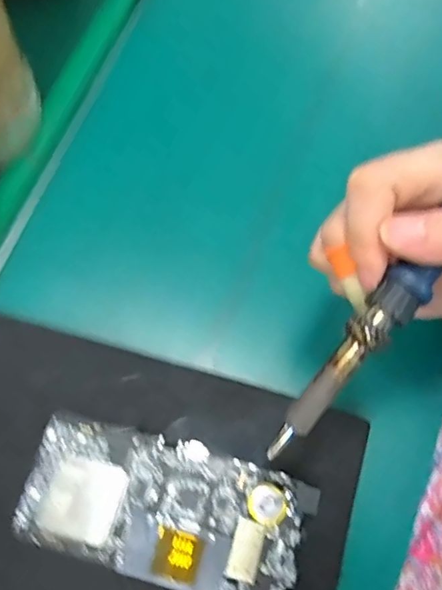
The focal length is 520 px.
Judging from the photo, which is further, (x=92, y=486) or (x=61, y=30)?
(x=61, y=30)

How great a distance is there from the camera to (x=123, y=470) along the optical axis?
28.0 centimetres

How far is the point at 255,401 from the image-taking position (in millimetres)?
304

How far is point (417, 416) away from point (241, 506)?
12.5cm

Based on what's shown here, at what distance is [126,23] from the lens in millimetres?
426

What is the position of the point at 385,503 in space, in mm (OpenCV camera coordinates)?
(97, 125, 299)

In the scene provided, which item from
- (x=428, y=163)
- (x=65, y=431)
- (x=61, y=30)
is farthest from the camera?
(x=61, y=30)

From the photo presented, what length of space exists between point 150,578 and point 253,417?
104 mm

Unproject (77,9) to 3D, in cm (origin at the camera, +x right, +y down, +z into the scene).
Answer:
(-10.9, -21.1, 41.5)

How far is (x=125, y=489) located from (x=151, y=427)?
0.121 feet

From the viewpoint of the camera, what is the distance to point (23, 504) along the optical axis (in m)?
0.271

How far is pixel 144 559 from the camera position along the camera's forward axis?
259 millimetres

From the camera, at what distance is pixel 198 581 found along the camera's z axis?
25.4 centimetres

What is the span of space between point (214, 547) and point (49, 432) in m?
0.114

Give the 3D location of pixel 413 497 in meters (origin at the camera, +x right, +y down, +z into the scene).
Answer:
(0.116, 0.123, 0.304)

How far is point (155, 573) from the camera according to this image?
10.04 inches

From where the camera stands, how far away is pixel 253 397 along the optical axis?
0.305 m

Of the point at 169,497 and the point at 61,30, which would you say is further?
the point at 61,30

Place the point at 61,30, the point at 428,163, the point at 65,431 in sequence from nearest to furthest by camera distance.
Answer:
the point at 428,163 < the point at 65,431 < the point at 61,30

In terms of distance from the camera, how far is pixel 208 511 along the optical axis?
0.272 metres

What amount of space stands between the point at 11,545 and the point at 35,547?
14mm

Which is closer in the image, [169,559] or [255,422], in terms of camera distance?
[169,559]

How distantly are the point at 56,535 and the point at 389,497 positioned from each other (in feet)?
0.635
